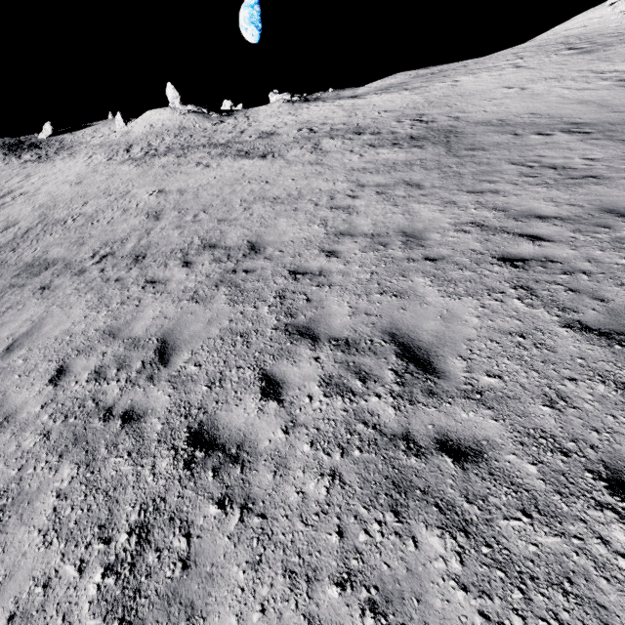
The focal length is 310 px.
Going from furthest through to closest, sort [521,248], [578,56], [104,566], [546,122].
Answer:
[578,56]
[546,122]
[521,248]
[104,566]

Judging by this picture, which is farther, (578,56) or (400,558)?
(578,56)

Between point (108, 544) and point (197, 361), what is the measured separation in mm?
2483

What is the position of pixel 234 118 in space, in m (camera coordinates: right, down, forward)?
(-9.40, -23.47, 37.84)

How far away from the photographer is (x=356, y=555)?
248 centimetres

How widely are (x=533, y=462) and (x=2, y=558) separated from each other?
16.8 ft

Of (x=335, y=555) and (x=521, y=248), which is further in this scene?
(x=521, y=248)

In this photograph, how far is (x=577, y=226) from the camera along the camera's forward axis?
6.19m

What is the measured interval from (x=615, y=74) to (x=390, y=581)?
92.4 feet

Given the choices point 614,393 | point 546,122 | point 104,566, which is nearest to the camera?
point 104,566

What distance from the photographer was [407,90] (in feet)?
93.5

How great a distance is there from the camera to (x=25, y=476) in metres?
3.82

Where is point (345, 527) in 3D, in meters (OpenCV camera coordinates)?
(0.28, 1.83, 2.66)

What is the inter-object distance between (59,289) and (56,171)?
104ft

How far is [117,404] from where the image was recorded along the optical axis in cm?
456

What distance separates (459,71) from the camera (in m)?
30.3

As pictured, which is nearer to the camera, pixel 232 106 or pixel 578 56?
pixel 578 56

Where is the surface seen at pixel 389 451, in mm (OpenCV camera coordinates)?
(771, 1399, 3143)

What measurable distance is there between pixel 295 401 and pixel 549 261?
4938 millimetres

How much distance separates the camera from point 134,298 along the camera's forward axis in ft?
24.7

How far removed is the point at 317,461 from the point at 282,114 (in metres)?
38.0

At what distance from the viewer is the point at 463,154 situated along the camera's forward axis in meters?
12.0

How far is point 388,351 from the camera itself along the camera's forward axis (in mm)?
4328
